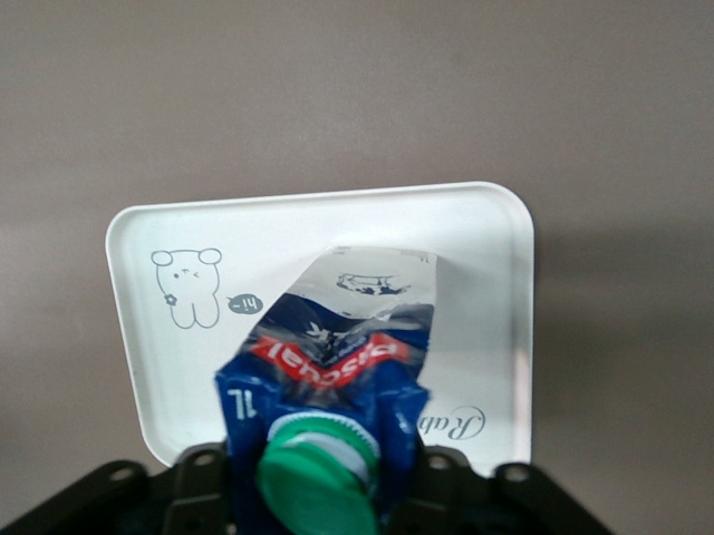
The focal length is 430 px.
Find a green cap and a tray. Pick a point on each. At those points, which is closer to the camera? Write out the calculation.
Green cap: at (316, 479), depth ~ 10.4 cm
Tray: at (239, 251), depth ~ 32.3 cm
Compare the depths: 10.4 < 32.3
Answer: green cap
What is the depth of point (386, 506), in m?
0.118
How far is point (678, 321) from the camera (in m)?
0.269
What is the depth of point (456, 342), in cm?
29.8
